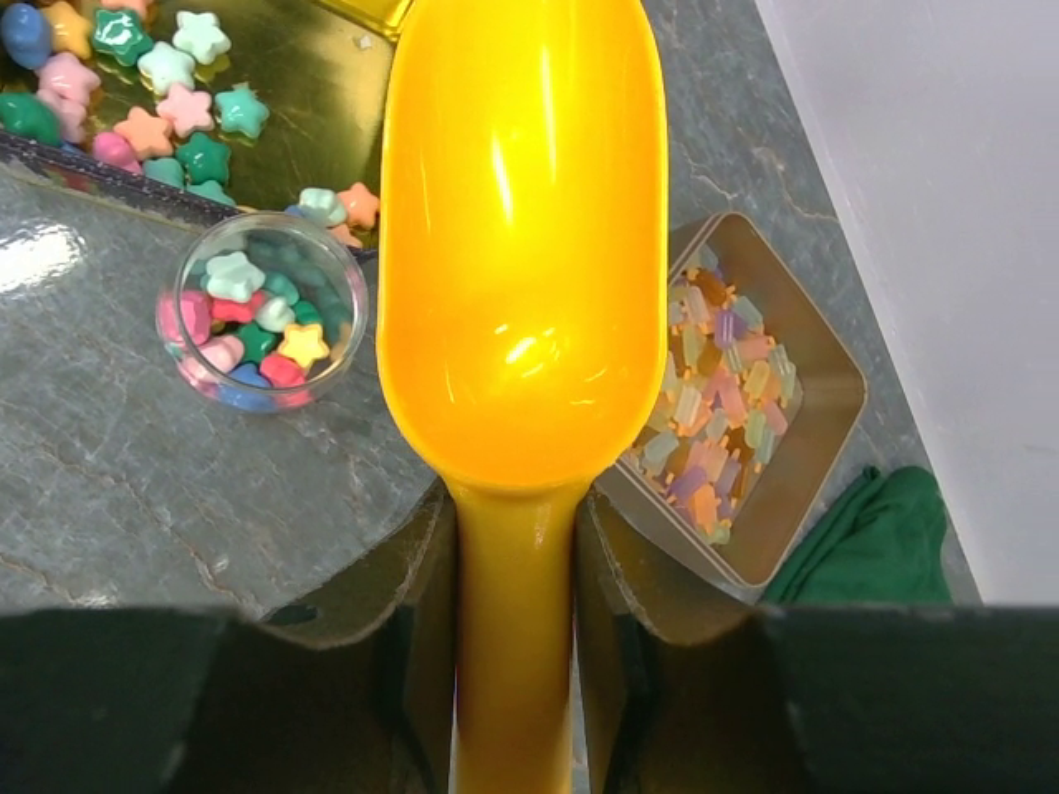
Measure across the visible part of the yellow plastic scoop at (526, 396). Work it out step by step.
True size: about 5.3 cm
Opposite edges: (385, 394), (655, 398)
Apparent size = sqrt((655 - 385)^2 + (398 - 394)^2) = 270 px
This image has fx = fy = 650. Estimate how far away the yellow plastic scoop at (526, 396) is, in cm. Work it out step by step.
Distance from the camera = focal length * true size / apparent size = 650 * 5.3 / 270 = 12.8 cm
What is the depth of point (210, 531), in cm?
31.8
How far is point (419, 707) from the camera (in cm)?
7.3
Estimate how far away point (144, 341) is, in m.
0.31
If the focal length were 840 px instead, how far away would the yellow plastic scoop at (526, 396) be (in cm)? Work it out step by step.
Distance from the camera = focal length * true size / apparent size = 840 * 5.3 / 270 = 16.5 cm
